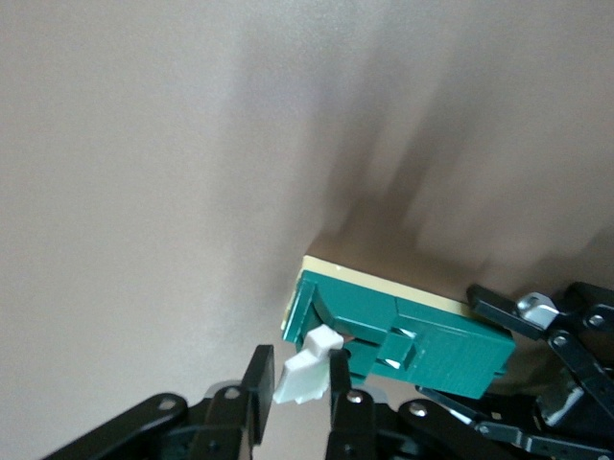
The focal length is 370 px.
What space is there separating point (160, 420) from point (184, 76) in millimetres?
147

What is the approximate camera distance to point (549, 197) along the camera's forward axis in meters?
0.186

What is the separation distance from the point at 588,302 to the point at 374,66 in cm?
14.7

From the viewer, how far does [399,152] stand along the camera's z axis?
0.599 ft

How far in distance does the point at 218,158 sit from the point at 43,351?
19.0cm

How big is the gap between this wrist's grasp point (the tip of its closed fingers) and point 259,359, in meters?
0.022

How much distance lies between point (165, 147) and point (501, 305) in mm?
190

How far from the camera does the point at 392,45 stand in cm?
16.4

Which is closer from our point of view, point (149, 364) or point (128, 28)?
point (128, 28)

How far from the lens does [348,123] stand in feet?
0.586

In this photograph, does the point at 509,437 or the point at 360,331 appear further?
the point at 509,437

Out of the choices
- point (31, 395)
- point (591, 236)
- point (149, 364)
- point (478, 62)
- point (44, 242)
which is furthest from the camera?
point (31, 395)

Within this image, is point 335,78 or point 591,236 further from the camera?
point 591,236

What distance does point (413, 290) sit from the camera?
0.207 meters

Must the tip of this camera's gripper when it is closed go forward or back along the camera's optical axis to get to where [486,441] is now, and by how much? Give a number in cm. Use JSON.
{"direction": "back", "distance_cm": 7.0}

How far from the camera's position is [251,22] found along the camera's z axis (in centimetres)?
16.4

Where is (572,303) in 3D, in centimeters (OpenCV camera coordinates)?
(12.8, 3.5, 18.0)

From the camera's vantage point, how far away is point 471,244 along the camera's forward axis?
19.9 centimetres

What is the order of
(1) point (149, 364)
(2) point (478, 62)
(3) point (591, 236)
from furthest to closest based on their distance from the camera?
(1) point (149, 364)
(3) point (591, 236)
(2) point (478, 62)

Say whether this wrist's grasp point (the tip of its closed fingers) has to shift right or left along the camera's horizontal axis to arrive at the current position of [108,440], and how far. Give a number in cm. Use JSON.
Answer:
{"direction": "left", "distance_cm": 4.2}

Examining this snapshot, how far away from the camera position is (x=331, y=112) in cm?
17.7

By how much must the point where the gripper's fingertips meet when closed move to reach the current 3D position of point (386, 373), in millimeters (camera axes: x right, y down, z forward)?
(51, 15, 31)

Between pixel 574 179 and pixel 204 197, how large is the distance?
18.8 centimetres

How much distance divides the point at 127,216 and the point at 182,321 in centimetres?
7.4

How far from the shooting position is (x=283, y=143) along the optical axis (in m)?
0.184

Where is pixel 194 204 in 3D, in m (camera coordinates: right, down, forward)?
(-0.062, -0.015, 0.201)

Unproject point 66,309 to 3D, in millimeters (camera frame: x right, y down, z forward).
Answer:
(-155, 50, 236)
